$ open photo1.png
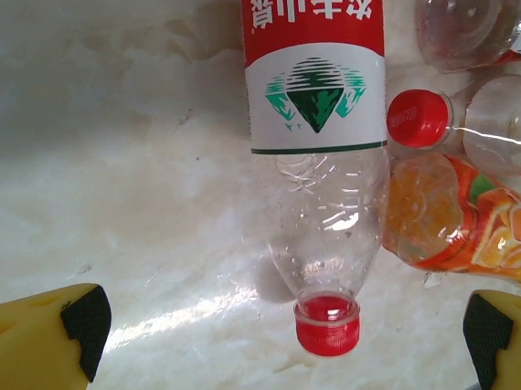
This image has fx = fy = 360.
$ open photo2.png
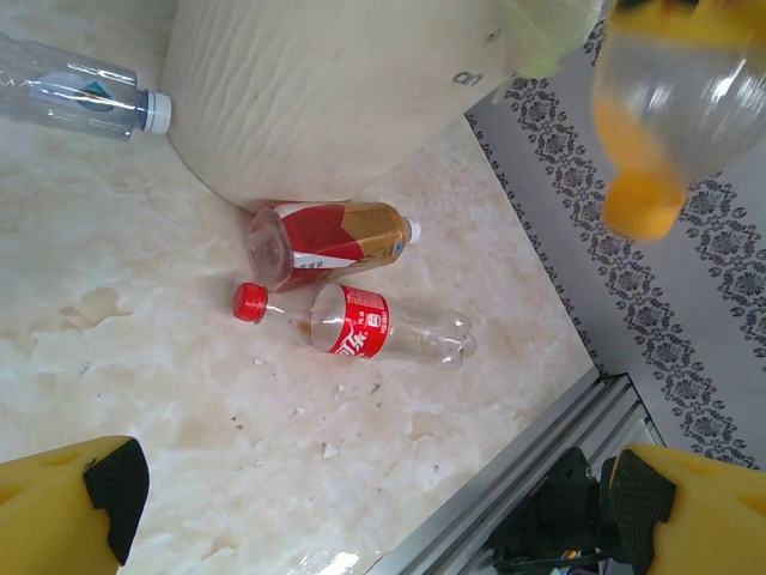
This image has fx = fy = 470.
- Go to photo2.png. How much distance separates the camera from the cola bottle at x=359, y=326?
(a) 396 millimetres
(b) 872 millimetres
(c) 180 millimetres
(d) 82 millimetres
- a
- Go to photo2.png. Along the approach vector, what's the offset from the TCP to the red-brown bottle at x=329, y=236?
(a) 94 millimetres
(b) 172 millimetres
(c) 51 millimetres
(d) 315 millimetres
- d
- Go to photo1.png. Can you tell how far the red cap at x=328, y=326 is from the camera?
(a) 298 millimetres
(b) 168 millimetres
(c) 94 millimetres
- b
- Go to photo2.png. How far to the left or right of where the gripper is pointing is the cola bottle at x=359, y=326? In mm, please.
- Left: 16 millimetres.
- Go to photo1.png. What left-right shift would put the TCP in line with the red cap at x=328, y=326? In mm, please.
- Right: 20 millimetres.
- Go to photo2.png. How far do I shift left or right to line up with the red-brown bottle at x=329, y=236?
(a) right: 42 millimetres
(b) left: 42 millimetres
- b
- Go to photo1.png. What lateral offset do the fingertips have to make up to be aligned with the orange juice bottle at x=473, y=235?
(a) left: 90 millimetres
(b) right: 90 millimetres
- b
